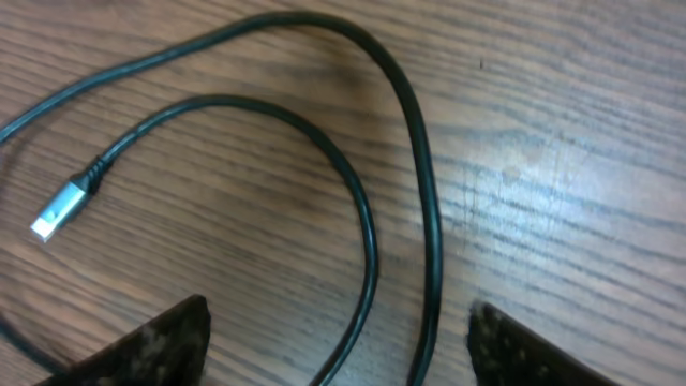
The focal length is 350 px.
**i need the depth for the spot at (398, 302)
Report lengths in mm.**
It's 139 millimetres away.

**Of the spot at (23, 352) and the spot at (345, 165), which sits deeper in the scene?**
I think the spot at (23, 352).

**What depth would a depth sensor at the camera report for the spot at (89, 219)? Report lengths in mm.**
Somewhere near 160 millimetres.

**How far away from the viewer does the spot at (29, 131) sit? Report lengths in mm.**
164 millimetres.

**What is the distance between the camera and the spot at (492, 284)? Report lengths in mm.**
That's 134 millimetres.

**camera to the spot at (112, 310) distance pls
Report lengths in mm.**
161 millimetres, roughly.

